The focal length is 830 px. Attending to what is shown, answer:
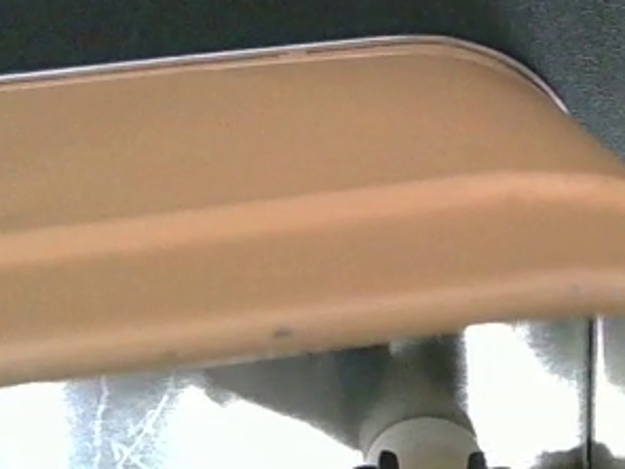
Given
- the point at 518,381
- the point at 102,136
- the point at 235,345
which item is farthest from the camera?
the point at 518,381

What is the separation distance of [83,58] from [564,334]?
6.3 centimetres

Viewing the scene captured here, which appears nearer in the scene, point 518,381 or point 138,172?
point 138,172

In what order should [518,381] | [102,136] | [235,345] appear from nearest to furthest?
1. [235,345]
2. [102,136]
3. [518,381]

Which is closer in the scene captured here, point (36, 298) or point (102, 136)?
point (36, 298)

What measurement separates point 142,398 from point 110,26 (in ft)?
0.15

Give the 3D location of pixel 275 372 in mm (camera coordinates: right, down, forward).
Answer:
(-4, 17, 104)

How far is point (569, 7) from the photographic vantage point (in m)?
0.09

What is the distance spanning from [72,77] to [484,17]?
4.4 cm

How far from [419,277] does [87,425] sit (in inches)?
3.04

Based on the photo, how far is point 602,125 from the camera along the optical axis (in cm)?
9.2

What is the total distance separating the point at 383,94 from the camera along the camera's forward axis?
0.231 feet

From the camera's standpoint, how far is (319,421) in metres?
0.11

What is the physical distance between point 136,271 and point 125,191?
0.43 inches

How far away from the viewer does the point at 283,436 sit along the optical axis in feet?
0.35

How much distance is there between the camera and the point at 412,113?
6.4 centimetres

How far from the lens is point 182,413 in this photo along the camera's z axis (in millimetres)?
106

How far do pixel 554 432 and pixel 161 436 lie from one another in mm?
50

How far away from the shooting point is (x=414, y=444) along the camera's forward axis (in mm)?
100

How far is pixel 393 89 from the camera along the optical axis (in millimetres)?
71

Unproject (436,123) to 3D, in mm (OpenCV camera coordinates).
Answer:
(9, -8, 60)

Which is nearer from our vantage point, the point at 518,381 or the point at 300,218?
the point at 300,218

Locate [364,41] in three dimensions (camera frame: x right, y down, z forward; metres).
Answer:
(0.006, -0.021, 0.088)
